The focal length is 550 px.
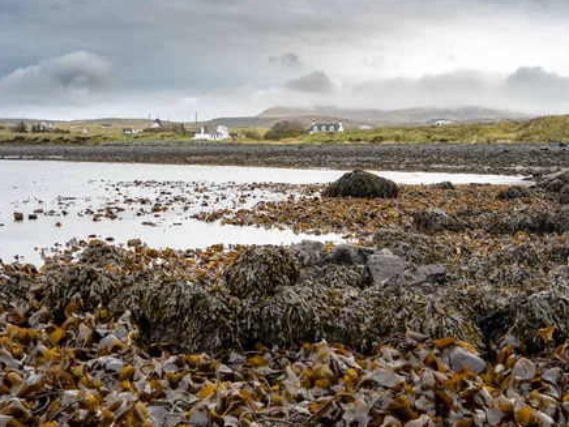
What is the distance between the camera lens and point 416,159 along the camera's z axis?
30.5 m

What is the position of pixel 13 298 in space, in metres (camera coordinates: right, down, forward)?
(-2.34, 0.73, 4.61)

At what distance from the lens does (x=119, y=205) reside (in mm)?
12347

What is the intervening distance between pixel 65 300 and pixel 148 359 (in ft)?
3.87

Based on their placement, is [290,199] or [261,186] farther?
[261,186]

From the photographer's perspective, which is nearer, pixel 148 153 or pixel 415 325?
pixel 415 325

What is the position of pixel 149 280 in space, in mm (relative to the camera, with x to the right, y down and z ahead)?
(-1133, 558, 4531)

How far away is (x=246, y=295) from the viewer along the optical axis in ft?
14.4

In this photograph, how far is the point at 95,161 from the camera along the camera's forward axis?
3452cm

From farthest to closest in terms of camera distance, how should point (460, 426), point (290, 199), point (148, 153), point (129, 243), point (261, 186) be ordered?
1. point (148, 153)
2. point (261, 186)
3. point (290, 199)
4. point (129, 243)
5. point (460, 426)

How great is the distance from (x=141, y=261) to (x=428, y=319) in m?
3.24

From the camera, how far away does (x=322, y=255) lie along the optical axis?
5391 millimetres

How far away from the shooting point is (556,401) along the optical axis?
3.14 m

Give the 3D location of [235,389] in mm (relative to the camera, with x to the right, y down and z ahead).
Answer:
(-273, 980, 3023)

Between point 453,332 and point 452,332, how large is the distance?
10 millimetres

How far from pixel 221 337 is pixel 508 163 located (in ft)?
81.0

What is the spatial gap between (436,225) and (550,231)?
1.47m

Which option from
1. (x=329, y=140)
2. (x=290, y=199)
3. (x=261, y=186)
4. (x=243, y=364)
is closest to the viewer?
(x=243, y=364)

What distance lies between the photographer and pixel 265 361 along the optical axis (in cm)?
370

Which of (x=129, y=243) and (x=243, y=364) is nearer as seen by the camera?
(x=243, y=364)

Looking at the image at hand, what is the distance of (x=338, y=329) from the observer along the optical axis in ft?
13.3

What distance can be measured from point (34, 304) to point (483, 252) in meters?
4.78

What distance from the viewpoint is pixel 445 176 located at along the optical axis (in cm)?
2032
